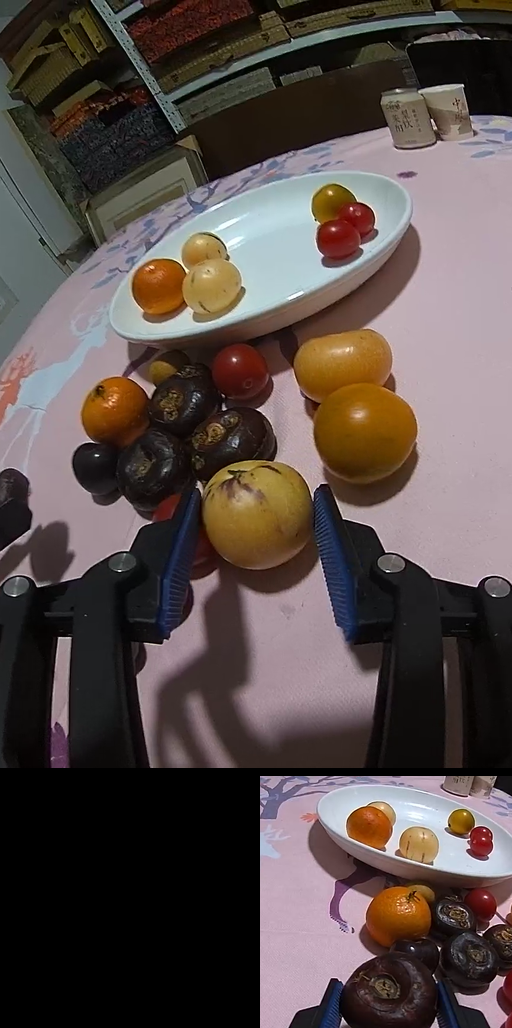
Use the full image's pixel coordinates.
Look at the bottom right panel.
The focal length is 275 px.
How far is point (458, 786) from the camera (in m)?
0.57
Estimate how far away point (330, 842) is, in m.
0.30
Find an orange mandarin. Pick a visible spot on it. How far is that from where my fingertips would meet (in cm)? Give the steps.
Where the fingertips would meet: pixel (387, 990), depth ≈ 13.1 cm
Orange mandarin: pixel (369, 826), depth ≈ 25.5 cm
Forward = object depth - fingertip depth = 25.5 - 13.1 = 12.4 cm
Right of the fingertips ≈ -1.8 cm
Down from the fingertips ≈ -12.4 cm
Total distance = √(forward² + right² + down²) = √(12.4² + (-1.8)² + (-12.4)²) = 17.6 cm
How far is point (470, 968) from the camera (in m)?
0.17
